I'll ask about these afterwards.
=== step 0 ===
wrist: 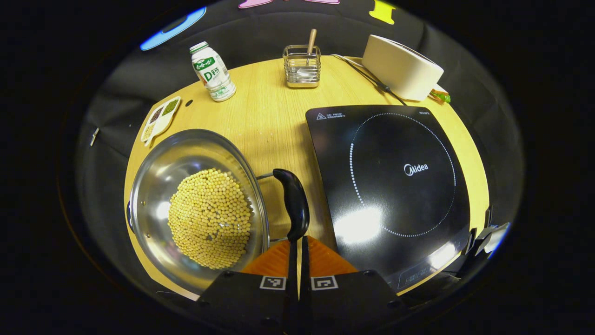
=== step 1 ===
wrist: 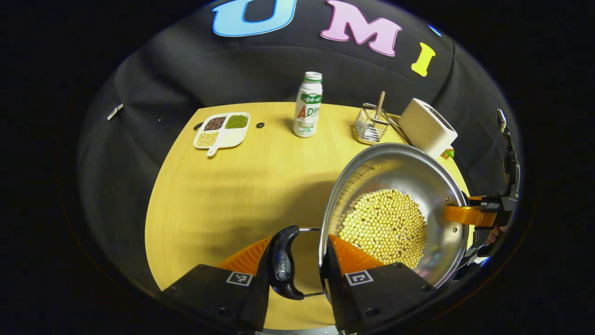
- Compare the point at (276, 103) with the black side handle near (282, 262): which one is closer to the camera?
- The black side handle near (282, 262)
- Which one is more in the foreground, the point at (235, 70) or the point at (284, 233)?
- The point at (284, 233)
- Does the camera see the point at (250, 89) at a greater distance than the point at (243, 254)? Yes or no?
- Yes
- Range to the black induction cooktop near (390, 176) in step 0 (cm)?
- Approximately 15.0 centimetres
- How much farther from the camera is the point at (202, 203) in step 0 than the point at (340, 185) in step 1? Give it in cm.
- 7.1 centimetres
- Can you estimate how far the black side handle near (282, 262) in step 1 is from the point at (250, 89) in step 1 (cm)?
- Approximately 59.2 centimetres
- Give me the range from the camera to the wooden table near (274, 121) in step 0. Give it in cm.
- Approximately 25.4 centimetres
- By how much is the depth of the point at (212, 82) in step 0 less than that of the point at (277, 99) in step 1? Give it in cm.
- 31.2 centimetres
